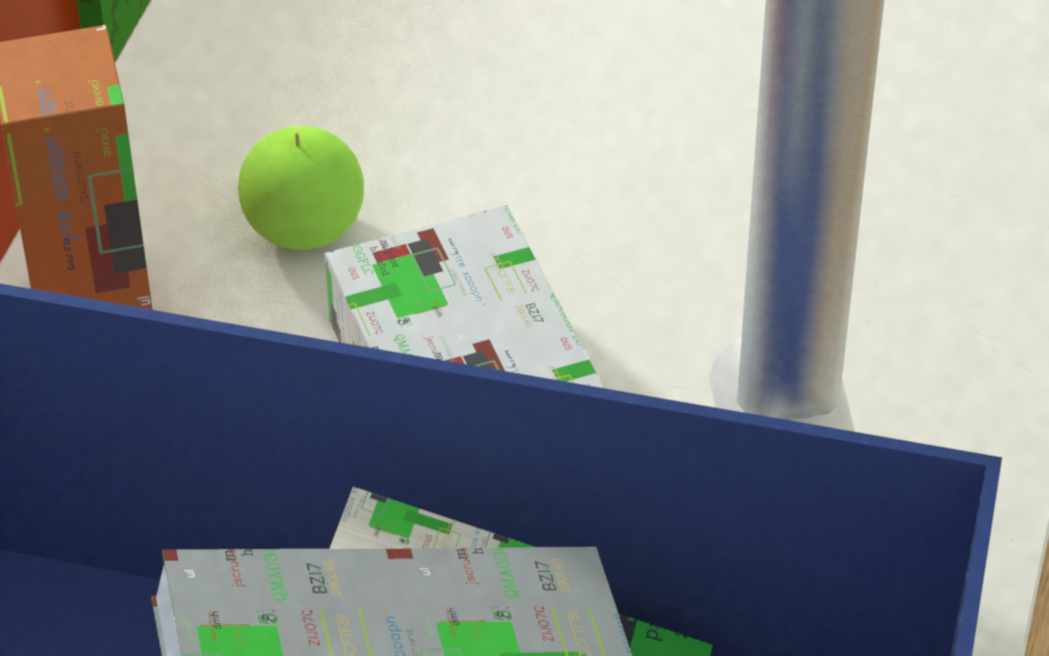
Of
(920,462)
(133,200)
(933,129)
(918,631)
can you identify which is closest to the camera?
(920,462)

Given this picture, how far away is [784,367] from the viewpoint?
147.9 centimetres

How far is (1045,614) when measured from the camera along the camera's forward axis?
8.855ft

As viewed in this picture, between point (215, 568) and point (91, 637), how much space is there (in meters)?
0.27

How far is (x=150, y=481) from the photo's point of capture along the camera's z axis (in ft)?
5.00

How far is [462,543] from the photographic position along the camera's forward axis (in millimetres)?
1399

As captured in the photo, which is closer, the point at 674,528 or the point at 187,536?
the point at 674,528

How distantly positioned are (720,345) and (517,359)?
0.15 m

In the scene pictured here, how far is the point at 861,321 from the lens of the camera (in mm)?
1728

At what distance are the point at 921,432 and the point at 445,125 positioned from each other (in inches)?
15.30

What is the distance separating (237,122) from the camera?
6.063 ft

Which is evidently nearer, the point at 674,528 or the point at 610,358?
the point at 674,528

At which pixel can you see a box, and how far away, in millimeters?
(73,166), 1600 millimeters

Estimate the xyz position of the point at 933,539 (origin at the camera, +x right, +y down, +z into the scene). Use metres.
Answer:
(0.204, 0.105, 1.411)

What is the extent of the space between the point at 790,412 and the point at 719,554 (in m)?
0.09

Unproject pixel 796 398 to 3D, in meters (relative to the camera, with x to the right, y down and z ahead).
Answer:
(0.144, 0.037, 1.495)

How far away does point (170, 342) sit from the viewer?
143.6 cm

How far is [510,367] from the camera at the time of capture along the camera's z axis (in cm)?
162.0
